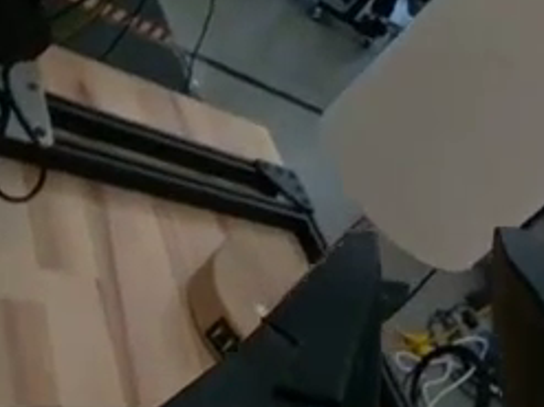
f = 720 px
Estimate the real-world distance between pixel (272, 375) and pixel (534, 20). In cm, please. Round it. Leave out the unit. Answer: 39
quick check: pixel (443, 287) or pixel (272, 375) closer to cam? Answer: pixel (272, 375)
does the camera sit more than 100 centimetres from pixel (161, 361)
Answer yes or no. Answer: No
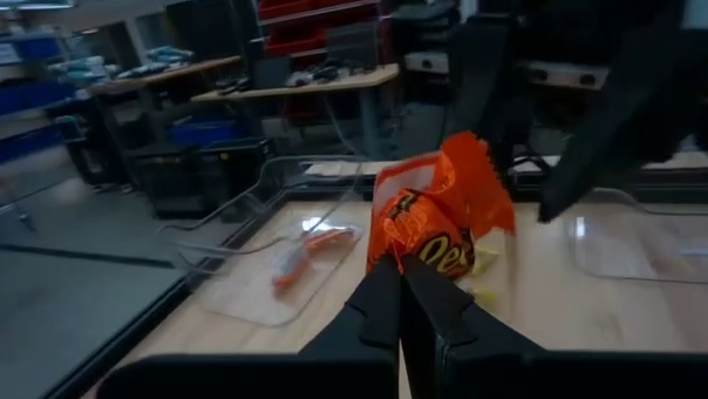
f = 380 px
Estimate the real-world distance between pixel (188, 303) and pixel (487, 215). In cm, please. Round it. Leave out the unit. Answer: 45
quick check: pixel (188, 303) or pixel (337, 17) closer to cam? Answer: pixel (188, 303)
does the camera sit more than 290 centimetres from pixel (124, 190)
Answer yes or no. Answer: Yes
